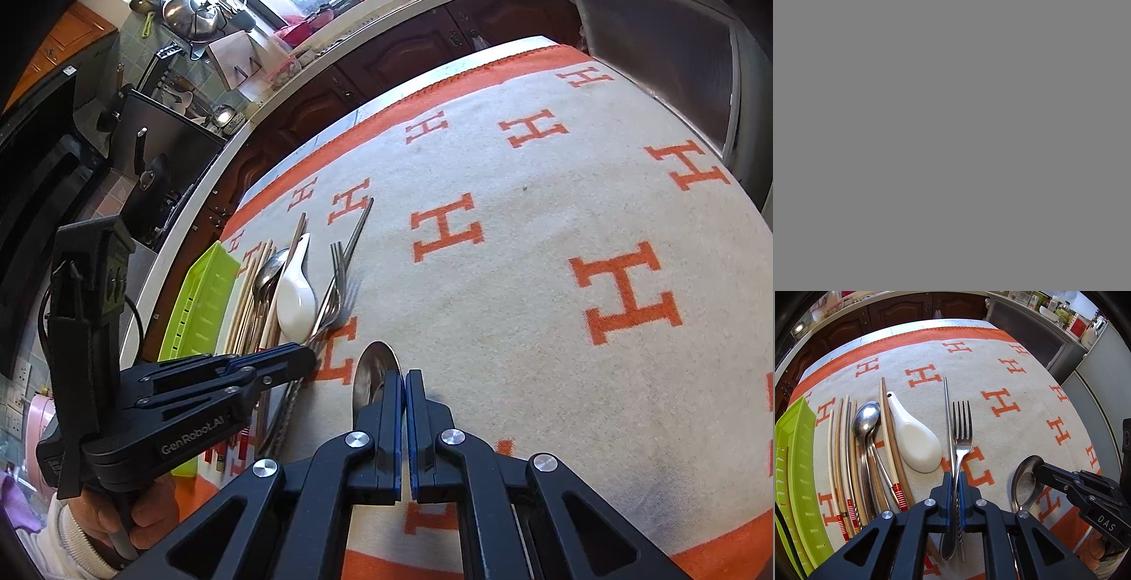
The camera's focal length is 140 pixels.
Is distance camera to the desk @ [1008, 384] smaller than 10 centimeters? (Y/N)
N
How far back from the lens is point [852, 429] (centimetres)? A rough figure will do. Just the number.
14
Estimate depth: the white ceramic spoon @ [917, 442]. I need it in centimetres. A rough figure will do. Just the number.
13
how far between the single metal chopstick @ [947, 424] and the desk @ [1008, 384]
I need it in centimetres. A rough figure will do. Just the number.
13
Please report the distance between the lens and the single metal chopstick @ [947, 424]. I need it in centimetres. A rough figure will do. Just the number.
16
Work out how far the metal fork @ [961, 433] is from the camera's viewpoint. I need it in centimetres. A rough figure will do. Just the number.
15
